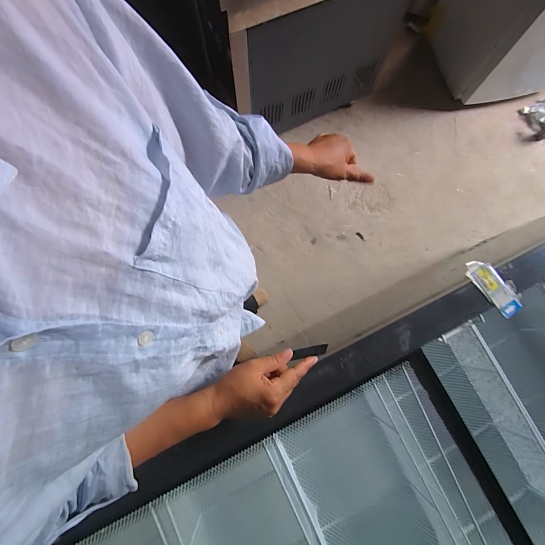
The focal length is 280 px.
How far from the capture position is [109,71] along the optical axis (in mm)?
171

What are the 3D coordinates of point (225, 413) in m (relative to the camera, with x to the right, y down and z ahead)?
(-0.064, 0.192, 0.386)

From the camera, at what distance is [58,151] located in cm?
15.0

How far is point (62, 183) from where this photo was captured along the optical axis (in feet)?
0.501

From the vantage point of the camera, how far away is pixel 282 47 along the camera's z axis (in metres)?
1.111

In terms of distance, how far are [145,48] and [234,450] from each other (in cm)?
50.7

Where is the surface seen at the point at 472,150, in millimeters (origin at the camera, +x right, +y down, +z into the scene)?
(1042, -634, 1477)

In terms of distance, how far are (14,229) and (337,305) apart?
1.237 m

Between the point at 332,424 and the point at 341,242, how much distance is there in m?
0.790

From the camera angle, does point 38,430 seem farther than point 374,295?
No

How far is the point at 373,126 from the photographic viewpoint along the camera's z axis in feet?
4.730

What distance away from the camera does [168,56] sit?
24.4 centimetres

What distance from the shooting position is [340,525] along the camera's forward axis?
2.918ft

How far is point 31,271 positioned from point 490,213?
1.734 metres

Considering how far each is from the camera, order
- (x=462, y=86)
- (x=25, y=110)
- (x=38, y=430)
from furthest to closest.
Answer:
1. (x=462, y=86)
2. (x=38, y=430)
3. (x=25, y=110)

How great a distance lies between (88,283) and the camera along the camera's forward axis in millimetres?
175

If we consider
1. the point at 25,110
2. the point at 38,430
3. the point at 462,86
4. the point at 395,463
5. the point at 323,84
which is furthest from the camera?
the point at 462,86

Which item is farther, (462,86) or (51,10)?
(462,86)

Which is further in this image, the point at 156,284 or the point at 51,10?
the point at 156,284

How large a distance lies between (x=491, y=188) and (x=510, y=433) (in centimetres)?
117.1

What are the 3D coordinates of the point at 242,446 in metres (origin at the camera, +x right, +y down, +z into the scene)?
(-0.046, 0.273, 0.446)

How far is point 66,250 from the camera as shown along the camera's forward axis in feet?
0.520

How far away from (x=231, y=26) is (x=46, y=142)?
3.085 ft
